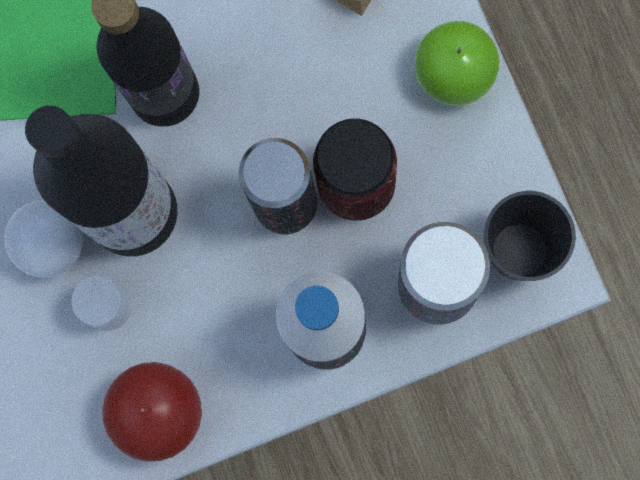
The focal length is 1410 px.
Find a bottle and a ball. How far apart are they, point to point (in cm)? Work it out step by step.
Bottle: at (322, 320), depth: about 96.2 cm
Ball: at (42, 240), depth: about 110.9 cm
Difference across the image: about 22.7 cm
Depth difference = 110.9 - 96.2 = 14.7 cm
Total distance = sqrt(difference across the image^2 + depth difference^2) = sqrt(22.7^2 + 14.7^2) = 27.0 cm
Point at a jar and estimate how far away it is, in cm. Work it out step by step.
Position in the image: (355, 169)
Edge pixels: (314, 169), (396, 169)
Size in the image = 396 - 314 = 82 px
True size: about 6.4 cm
Distance = focal length * true size / size in the image = 1410 * 6.4 / 82 = 110.0 cm
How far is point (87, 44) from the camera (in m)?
1.19
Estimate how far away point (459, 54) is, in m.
1.12
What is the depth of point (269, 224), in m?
1.12
